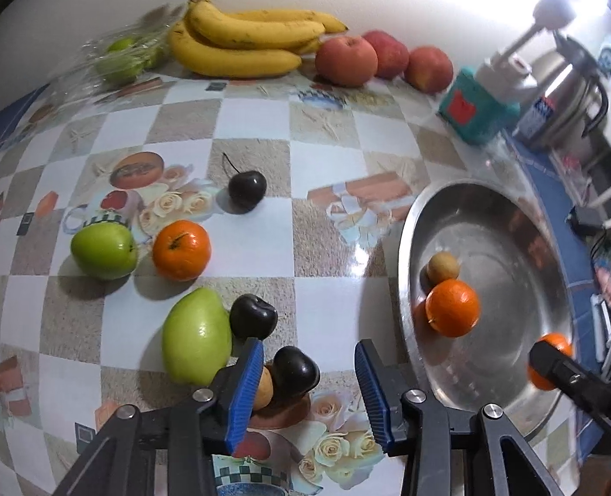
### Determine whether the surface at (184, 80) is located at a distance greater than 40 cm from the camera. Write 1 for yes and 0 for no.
0

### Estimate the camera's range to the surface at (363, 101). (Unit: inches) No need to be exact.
11 in

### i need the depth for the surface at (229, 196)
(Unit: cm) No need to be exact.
19 cm

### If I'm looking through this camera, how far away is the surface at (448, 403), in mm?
151 mm

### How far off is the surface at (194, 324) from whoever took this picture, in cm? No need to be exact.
12 cm

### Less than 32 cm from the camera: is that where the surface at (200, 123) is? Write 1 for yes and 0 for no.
1

